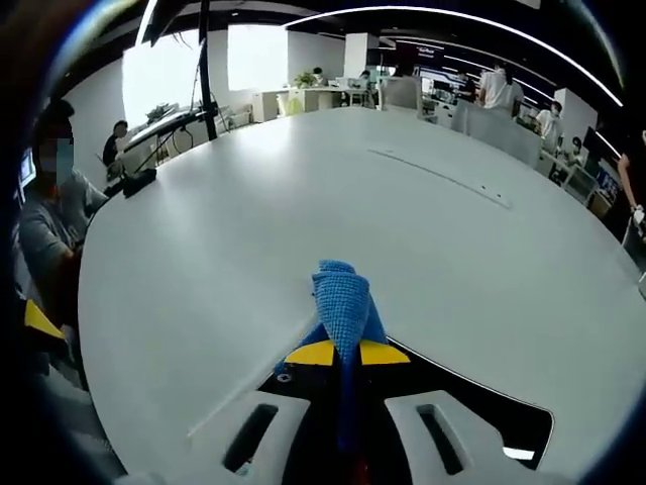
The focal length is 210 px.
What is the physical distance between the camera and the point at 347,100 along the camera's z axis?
350.4cm

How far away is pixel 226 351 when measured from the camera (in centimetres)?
12.1

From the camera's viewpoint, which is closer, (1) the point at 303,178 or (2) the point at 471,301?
(2) the point at 471,301

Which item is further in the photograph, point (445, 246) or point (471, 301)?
point (445, 246)

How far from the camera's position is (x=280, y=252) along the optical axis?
191mm

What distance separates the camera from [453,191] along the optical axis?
29.5 centimetres

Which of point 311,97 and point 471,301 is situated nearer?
point 471,301

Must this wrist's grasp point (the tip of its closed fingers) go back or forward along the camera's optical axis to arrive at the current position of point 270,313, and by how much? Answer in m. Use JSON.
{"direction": "forward", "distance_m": 0.019}

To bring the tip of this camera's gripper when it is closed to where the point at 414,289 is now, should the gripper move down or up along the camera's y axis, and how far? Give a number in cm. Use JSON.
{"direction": "up", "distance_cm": 1.9}

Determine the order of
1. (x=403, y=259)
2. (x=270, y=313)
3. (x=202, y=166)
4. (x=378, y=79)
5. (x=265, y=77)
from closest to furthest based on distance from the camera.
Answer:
(x=270, y=313) → (x=403, y=259) → (x=202, y=166) → (x=378, y=79) → (x=265, y=77)

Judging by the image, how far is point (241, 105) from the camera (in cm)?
365.5

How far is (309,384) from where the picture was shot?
66mm

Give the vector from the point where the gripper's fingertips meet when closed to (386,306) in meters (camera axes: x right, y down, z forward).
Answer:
(0.027, -0.009, 0.025)

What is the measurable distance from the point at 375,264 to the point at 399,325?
0.060 m

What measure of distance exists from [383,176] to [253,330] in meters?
0.277

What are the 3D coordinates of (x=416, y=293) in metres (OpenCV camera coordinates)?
(0.065, 0.039, 0.161)

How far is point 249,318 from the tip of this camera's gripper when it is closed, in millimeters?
76

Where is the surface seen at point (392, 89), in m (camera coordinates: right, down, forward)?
(0.527, -1.462, 1.550)

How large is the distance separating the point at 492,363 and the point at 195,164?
57.5 cm

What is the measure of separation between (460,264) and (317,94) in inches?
164.97

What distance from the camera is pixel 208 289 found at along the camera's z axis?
0.157 metres

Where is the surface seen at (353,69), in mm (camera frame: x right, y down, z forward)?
(474, -4650, 4173)

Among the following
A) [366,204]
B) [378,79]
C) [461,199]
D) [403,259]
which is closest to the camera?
[403,259]

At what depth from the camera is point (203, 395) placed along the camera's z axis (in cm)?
9.5

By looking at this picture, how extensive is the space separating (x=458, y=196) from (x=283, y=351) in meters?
0.312

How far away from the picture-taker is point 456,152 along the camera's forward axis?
0.469 metres
